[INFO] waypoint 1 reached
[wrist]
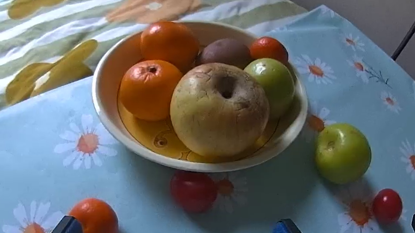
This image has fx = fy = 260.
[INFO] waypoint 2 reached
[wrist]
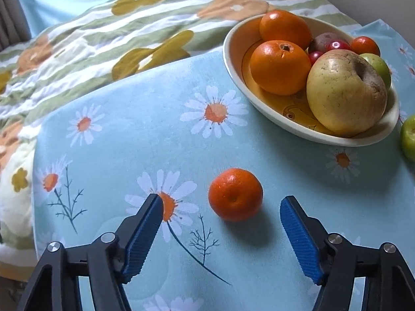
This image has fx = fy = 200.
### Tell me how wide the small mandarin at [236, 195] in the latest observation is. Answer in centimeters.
3.5 centimeters

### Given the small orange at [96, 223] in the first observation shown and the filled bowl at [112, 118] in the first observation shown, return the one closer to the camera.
The small orange

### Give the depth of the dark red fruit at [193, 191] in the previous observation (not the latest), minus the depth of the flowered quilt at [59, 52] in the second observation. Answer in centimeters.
-37.7 centimeters

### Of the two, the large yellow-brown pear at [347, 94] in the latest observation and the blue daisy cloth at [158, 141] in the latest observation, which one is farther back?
The blue daisy cloth

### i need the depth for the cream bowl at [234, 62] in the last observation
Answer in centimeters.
18.3 centimeters

